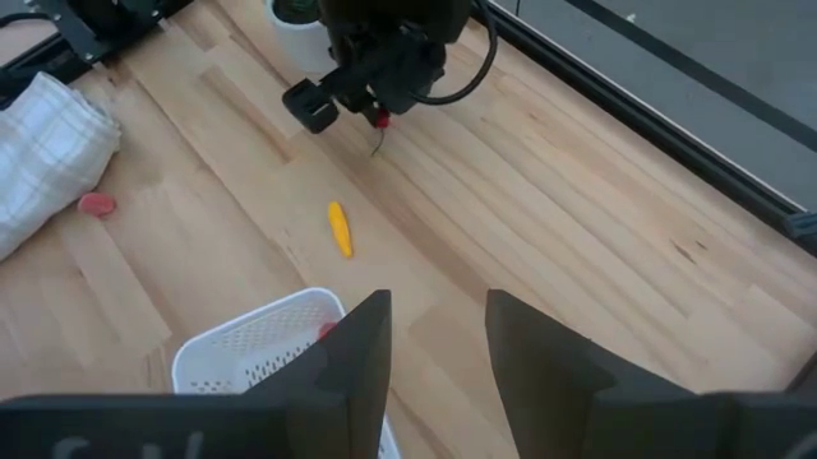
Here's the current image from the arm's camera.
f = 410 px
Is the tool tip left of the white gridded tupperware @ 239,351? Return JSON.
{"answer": false}

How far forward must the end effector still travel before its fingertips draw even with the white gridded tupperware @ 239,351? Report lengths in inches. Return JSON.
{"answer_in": 9.3}

